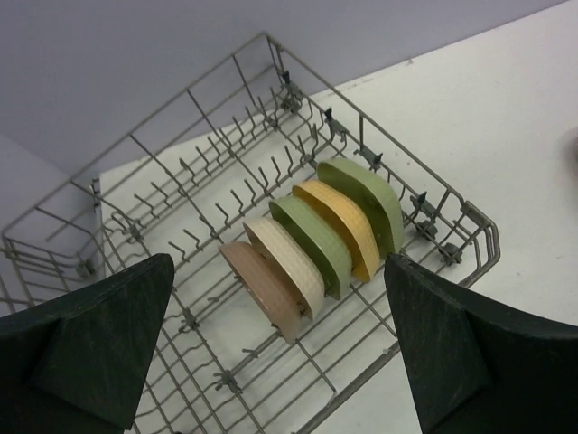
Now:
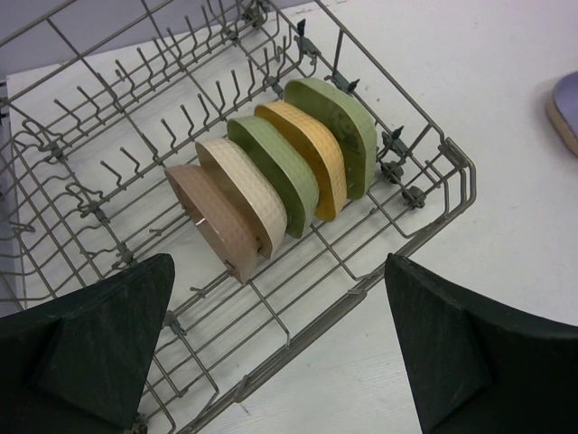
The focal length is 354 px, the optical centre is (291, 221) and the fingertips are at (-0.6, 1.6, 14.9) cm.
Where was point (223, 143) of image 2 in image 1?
[264, 222]
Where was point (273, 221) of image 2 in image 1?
[310, 287]
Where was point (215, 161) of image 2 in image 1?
[257, 237]
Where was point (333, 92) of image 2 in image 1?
[356, 170]
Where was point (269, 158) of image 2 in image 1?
[303, 233]
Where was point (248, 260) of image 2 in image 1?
[292, 323]
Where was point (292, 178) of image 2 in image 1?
[323, 249]
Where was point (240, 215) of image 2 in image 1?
[281, 284]
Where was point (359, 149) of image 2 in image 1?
[383, 218]
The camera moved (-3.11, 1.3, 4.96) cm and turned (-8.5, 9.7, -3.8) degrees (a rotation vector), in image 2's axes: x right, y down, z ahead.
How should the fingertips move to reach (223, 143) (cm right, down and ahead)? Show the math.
Same point in image 1: (264, 222)
Lens distortion: small
Without the rotation = (264, 222) rotated by (8.5, -9.7, 3.8) degrees = (203, 164)
Disparity in y = 164 - 143 = 21 px
Pixels from centre = 164 - 221 = -57 px
Depth = (focal length * move down - pixels from centre * move ahead) / disparity = (354 * 1.3 - (-57) * 4.96) / 21 = (460.2 - (-282.72)) / 21 = 742.92 / 21 = 35.4 cm
Right of the camera = (x - centre x) * depth / focal length = (223 - 291) * 35.4 / 354 = -6.8 cm
Down from the camera = (y - centre y) * depth / focal length = (143 - 221) * 35.4 / 354 = -7.8 cm
Offset = (right, down, depth) - fingertips = (-6.8, -7.8, 35.4) - (-0.6, 1.6, 14.9) = (-6.2, -9.4, 20.5) cm
Between the fingers? no
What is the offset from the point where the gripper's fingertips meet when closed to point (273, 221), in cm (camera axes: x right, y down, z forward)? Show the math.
Same point in image 1: (310, 287)
Lens distortion: small
Without the rotation = (310, 287) rotated by (8.5, -9.7, 3.8) degrees = (247, 233)
Disparity in x = 247 - 273 = -26 px
Pixels from centre = 247 - 291 = -44 px
Depth = (focal length * move right - pixels from centre * move ahead) / disparity = (354 * (-3.11) - (-44) * 4.96) / (-26) = (-1100.94 - (-218.24)) / (-26) = -882.7 / (-26) = 34.0 cm
Right of the camera = (x - centre x) * depth / focal length = (273 - 291) * 34.0 / 354 = -1.7 cm
Down from the camera = (y - centre y) * depth / focal length = (221 - 221) * 34.0 / 354 = 0.0 cm
Offset = (right, down, depth) - fingertips = (-1.7, 0.0, 34.0) - (-0.6, 1.6, 14.9) = (-1.1, -1.6, 19.1) cm
Between the fingers? no
